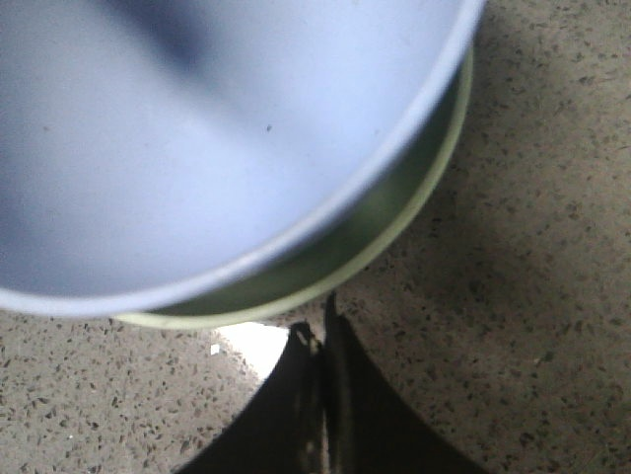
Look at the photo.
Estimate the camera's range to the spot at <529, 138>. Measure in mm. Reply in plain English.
The distance from the camera to the spot at <529, 138> is 167 millimeters.

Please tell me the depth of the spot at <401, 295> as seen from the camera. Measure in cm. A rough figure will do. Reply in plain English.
Looking through the camera, the spot at <401, 295> is about 16 centimeters away.

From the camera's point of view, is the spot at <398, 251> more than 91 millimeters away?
Yes

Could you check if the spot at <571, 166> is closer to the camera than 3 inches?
No

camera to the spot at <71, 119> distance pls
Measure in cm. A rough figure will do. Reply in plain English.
The spot at <71, 119> sits 14 centimeters from the camera.

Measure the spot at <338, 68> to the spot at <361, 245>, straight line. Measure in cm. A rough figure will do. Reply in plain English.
The actual distance between the spot at <338, 68> and the spot at <361, 245> is close to 5 centimeters.

